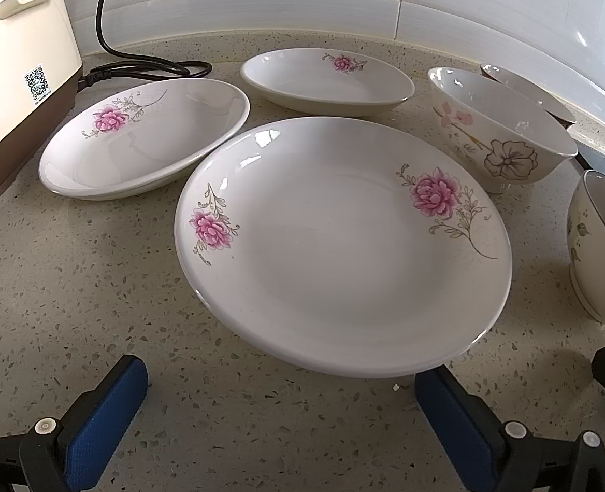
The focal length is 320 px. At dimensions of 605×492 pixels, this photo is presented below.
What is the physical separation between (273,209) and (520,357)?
13.8 cm

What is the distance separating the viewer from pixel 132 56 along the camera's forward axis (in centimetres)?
30.0

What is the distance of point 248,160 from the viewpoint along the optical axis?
0.152 meters

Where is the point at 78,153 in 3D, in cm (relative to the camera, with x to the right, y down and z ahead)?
(-16.7, -7.3, 19.1)

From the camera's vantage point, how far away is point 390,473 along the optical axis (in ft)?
0.290

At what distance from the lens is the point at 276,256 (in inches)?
5.38

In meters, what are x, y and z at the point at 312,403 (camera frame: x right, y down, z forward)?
(0.004, 0.056, 0.105)

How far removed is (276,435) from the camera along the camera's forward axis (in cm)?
9.7

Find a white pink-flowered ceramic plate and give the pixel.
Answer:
(338, 246)

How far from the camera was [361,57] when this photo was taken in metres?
0.296

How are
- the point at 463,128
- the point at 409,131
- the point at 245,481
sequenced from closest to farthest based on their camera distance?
1. the point at 245,481
2. the point at 463,128
3. the point at 409,131

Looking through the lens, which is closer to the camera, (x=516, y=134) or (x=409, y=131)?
(x=516, y=134)

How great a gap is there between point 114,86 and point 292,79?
0.687ft

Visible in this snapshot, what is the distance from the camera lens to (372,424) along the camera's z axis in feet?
0.329

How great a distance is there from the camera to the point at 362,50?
0.322 m

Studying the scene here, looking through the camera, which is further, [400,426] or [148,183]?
[148,183]

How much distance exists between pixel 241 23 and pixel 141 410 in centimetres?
38.2

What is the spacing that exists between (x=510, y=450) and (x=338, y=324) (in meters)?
0.077
